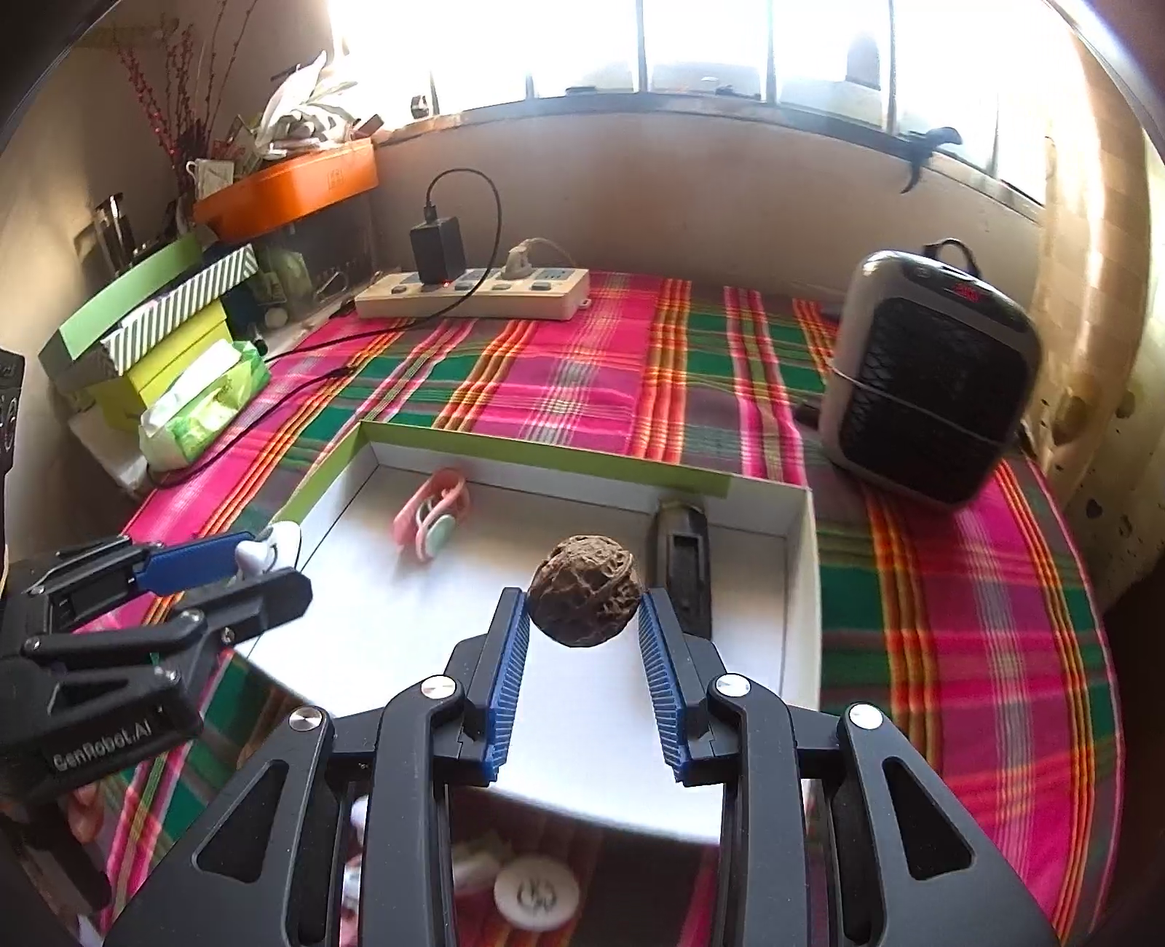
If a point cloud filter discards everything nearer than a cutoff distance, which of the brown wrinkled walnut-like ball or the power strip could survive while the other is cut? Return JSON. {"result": "the power strip"}
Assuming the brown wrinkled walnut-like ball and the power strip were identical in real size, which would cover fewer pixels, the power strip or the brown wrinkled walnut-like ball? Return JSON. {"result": "the power strip"}
